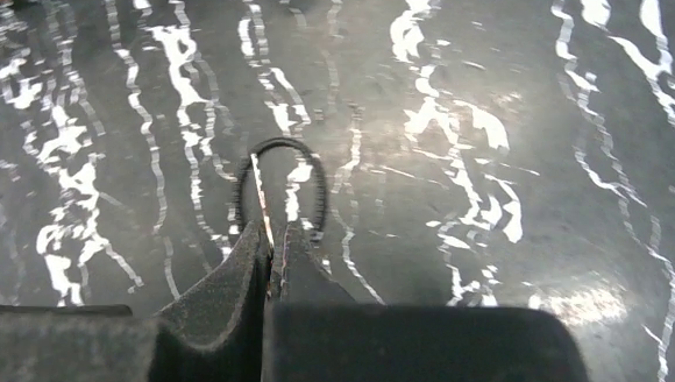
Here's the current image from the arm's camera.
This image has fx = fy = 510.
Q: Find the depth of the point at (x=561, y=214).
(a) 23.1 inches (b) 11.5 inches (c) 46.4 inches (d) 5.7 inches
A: b
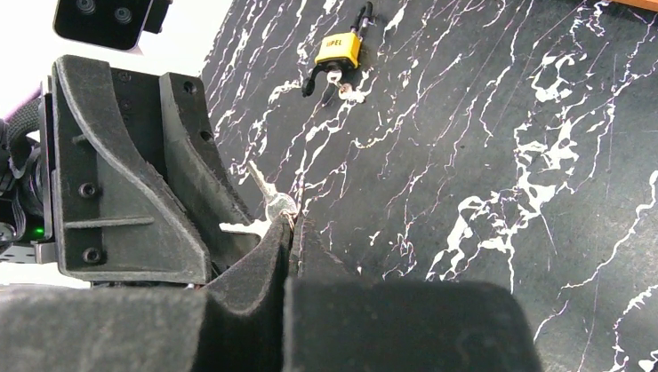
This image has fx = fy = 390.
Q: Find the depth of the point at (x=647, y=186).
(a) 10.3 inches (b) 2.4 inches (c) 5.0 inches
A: a
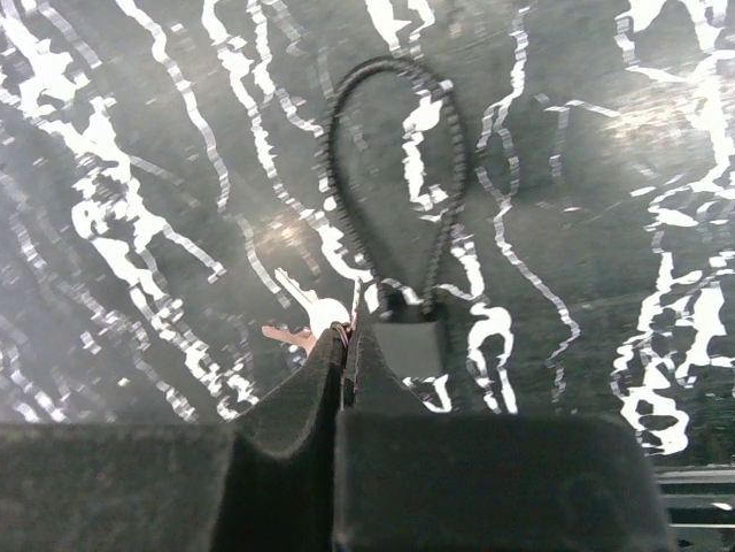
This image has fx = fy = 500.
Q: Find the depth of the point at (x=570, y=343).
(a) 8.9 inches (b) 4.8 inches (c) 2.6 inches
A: a
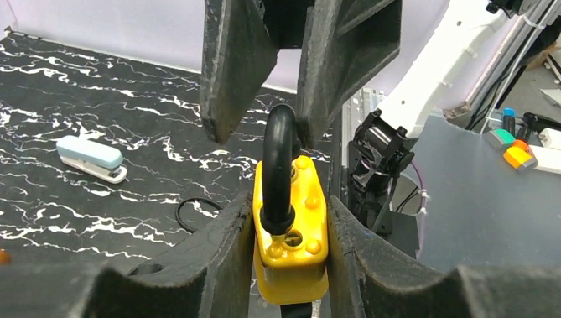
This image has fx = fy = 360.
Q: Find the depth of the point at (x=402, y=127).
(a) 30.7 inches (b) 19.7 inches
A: b
